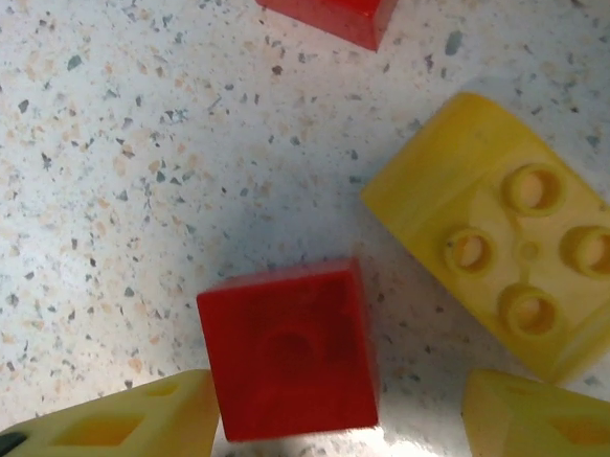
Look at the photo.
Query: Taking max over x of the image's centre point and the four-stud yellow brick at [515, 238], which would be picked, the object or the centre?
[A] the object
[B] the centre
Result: [A]
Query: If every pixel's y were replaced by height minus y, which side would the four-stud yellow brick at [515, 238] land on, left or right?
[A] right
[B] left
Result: [A]
